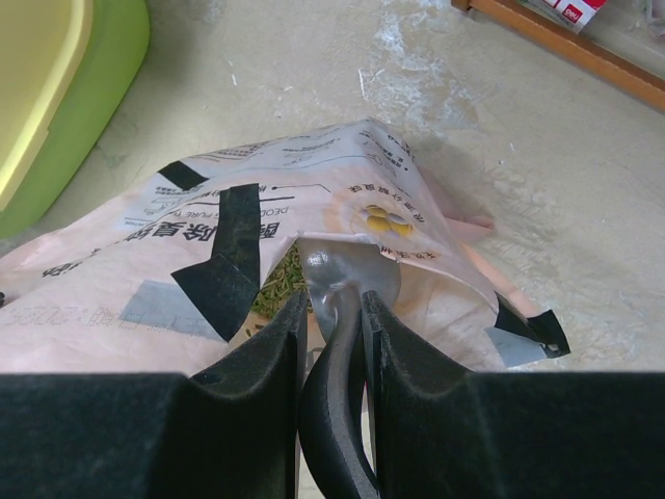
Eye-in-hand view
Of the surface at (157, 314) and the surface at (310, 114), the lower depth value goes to the surface at (157, 314).
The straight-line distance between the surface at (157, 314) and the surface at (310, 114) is 240 mm.
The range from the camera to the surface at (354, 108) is 324 mm.
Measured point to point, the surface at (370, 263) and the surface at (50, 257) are 179 mm apart.
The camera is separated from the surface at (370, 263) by 167 mm.
